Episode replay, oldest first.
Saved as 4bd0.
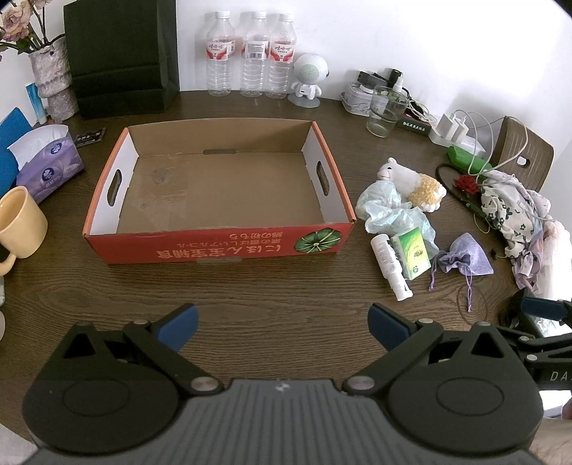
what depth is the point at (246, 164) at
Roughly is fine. 441 millimetres
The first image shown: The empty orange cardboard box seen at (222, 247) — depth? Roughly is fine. 308 millimetres
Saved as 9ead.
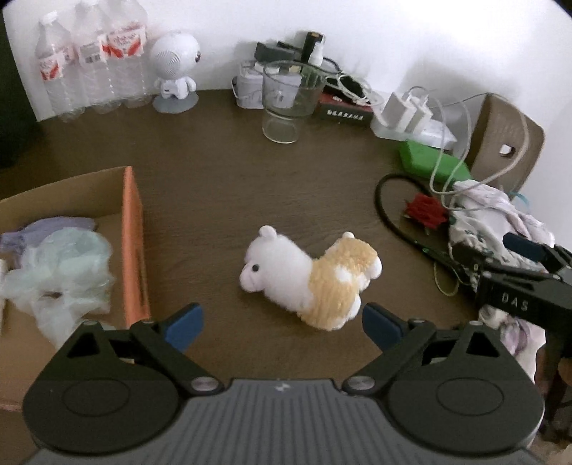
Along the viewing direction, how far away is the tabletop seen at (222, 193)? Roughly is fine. 322 millimetres
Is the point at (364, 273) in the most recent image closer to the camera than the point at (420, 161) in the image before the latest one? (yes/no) yes
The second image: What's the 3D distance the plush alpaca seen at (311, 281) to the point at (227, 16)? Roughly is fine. 420 millimetres
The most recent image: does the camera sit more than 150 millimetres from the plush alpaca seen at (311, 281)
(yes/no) yes
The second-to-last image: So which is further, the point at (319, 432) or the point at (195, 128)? the point at (195, 128)
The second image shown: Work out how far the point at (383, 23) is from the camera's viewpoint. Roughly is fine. 350 millimetres
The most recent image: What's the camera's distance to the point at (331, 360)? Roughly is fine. 248 millimetres
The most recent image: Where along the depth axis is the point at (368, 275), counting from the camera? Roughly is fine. 249 millimetres
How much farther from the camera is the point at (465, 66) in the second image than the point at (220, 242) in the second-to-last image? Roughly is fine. 129 millimetres
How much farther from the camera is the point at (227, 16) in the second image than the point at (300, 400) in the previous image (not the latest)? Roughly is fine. 260 millimetres
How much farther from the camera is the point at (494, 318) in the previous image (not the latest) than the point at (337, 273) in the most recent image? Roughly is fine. 110 millimetres
